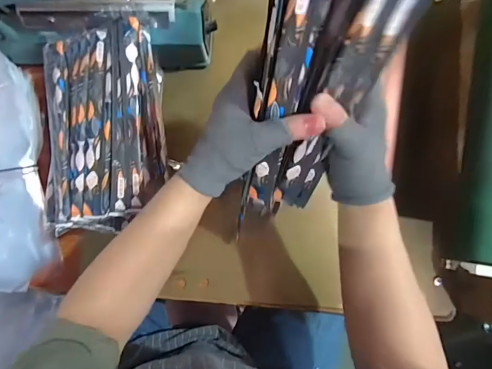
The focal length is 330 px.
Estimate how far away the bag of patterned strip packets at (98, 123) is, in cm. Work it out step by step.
Opposite edges: (109, 19), (113, 229)
Physical span ≈ 26.6 cm
Span in pixels = √((113 − 109)² + (229 − 19)²) = 210 px
Depth = focal length × physical span / span in pixels = 330 × 26.6 / 210 = 41.8 cm
